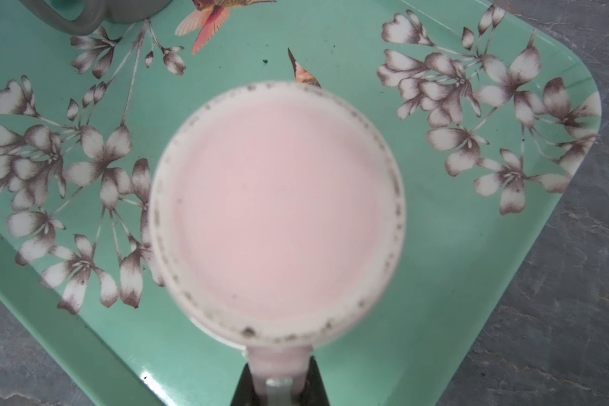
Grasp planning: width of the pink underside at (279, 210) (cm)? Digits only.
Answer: 4.3
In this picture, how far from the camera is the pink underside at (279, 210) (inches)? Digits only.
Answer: 2.2
